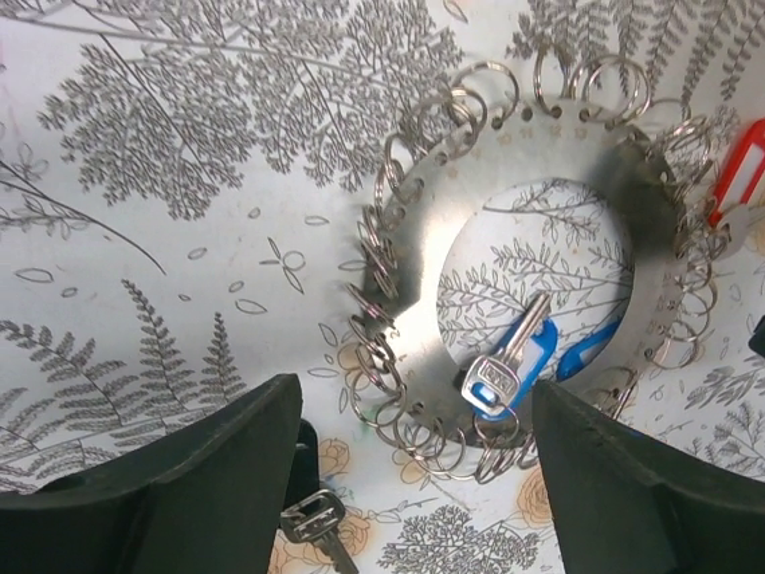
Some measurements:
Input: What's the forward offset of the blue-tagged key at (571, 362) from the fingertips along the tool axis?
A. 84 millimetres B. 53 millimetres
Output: B
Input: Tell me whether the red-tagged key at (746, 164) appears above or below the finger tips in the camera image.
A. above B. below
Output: A
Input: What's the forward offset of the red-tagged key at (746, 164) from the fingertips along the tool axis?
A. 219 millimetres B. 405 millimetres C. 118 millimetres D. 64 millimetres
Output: C
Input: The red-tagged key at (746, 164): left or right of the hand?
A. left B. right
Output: B
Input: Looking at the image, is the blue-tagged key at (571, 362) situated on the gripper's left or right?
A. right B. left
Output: A
